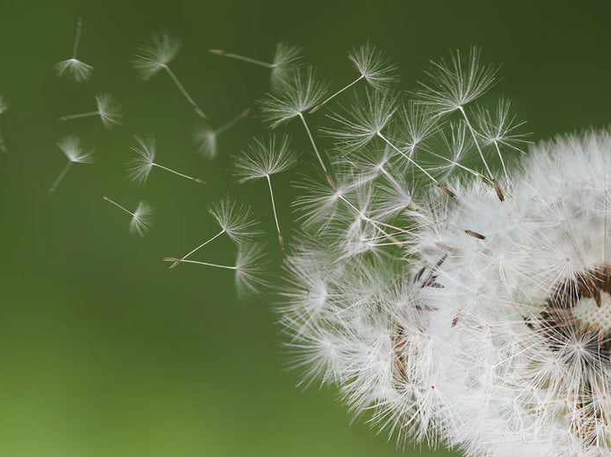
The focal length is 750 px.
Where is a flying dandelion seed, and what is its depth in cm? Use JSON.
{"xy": [459, 92], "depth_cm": 7.9}
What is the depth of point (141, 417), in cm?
8.9
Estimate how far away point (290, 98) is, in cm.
8.8
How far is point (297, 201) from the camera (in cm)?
8.7
